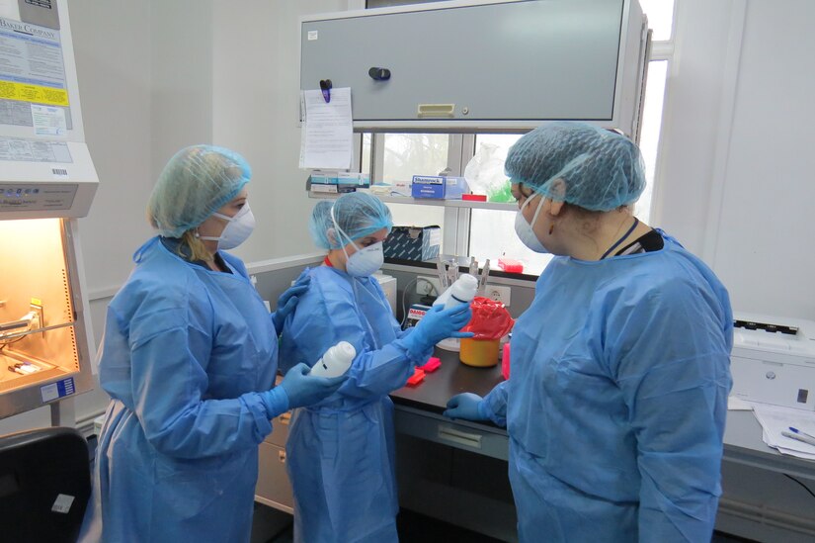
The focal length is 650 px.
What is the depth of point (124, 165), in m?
2.85
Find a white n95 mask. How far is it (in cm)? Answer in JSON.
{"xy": [362, 255], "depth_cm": 175.2}
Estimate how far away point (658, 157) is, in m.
2.37
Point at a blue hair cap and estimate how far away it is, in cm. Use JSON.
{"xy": [578, 165], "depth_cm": 127.9}
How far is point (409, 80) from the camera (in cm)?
204.8
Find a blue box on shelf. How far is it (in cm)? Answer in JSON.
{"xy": [413, 242], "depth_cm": 245.3}
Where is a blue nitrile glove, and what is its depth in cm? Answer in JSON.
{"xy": [299, 390], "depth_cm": 149.5}
